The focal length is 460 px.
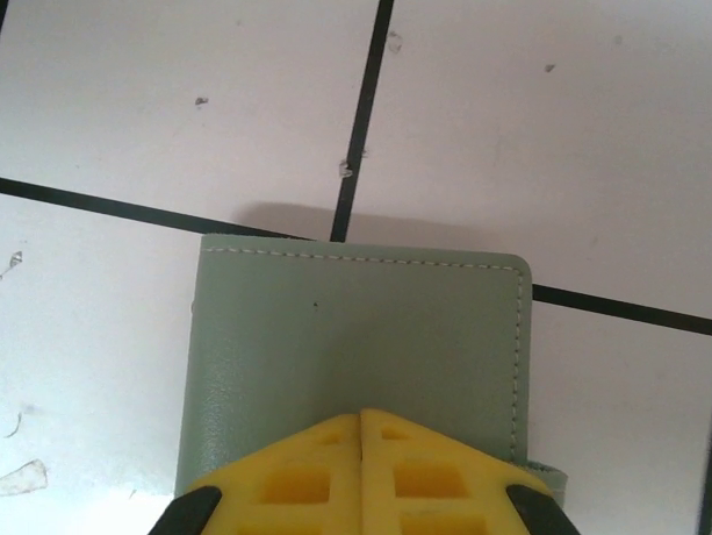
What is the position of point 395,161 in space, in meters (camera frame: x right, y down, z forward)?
(0.010, -0.027, 0.116)

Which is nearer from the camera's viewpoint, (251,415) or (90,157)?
(251,415)

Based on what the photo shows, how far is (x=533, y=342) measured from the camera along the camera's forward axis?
0.368 feet

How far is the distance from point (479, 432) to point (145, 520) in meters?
0.08

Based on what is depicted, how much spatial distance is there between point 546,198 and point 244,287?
0.08 m

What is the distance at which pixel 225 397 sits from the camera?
0.10 metres

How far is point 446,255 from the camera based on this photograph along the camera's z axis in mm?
99

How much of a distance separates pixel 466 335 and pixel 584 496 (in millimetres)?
53

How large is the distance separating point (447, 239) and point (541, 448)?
0.06 m

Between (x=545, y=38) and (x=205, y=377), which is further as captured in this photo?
(x=545, y=38)

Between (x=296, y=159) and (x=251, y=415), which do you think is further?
(x=296, y=159)

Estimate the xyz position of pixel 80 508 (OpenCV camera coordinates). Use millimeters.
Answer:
(-67, 59, 110)

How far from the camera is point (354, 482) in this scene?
0.07 metres

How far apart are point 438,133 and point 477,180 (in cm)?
1.6

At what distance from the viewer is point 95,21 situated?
0.12 metres

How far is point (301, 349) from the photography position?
97 millimetres

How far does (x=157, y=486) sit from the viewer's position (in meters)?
0.11

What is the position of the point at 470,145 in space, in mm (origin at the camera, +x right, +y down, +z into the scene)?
(29, -31, 116)

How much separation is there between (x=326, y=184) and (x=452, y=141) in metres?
0.03

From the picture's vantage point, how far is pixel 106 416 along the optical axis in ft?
0.37

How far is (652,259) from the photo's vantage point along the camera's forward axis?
0.372ft
